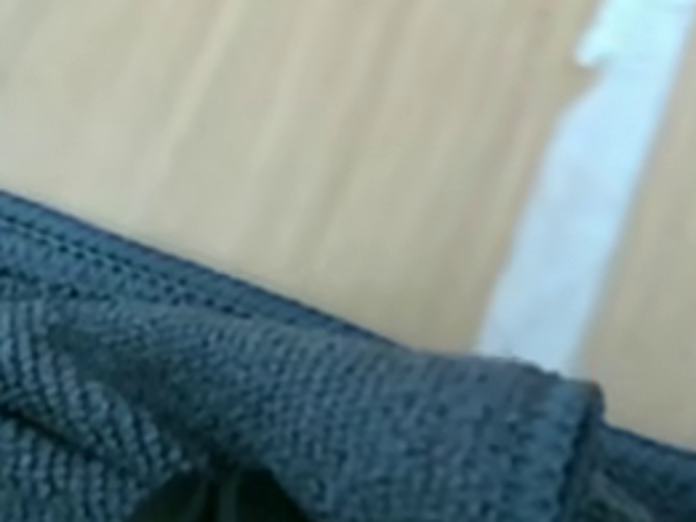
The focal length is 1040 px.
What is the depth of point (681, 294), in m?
0.120
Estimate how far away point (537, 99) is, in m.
0.128
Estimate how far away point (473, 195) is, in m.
0.127
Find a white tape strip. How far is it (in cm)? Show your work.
Position in the image: (574, 217)
Opposite edges: (545, 158), (636, 190)
Size in pixels = √((636 - 545)² + (190 - 158)²) = 96 px
Actual size ≈ 1.1 cm
Depth = focal length × actual size / size in pixels = 1040 × 1.1 / 96 = 11.9 cm
